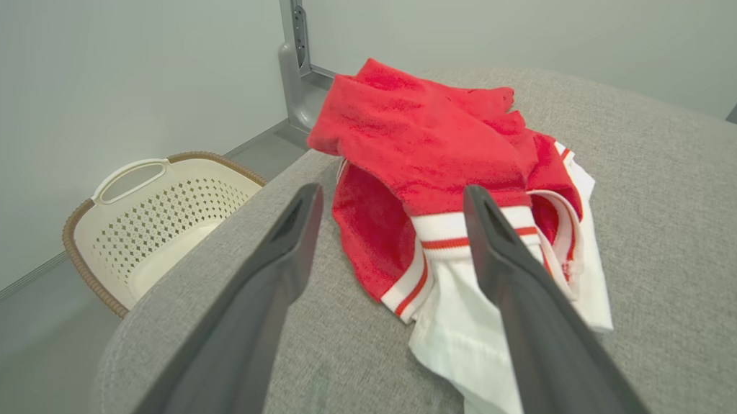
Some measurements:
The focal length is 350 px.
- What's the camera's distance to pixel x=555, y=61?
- Depth: 64.3 centimetres.
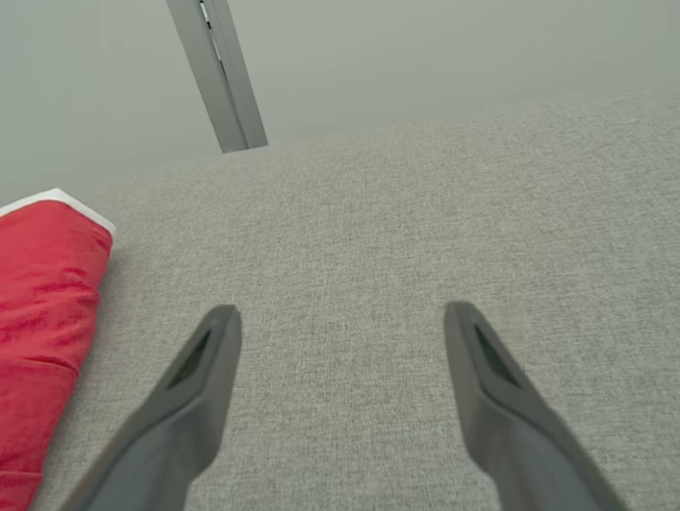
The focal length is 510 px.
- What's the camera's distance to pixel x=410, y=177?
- Depth: 32.2 centimetres.
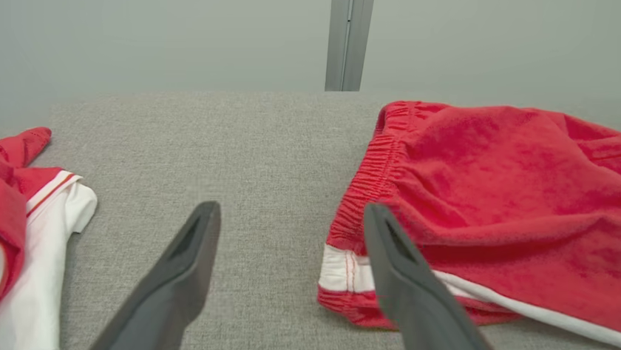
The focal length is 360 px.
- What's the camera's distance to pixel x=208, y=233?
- Depth: 9.0 centimetres.
